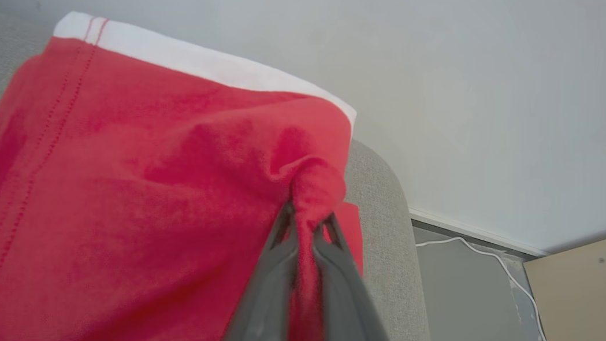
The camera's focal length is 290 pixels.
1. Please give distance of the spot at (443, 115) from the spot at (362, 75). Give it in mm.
157 millimeters.
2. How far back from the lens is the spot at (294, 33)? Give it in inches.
14.9 inches.
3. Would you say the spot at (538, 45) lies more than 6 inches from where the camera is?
Yes.
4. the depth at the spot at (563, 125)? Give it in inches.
17.6 inches.
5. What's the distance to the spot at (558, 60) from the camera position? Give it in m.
0.364 meters.
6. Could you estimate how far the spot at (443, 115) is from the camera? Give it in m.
0.465 meters.
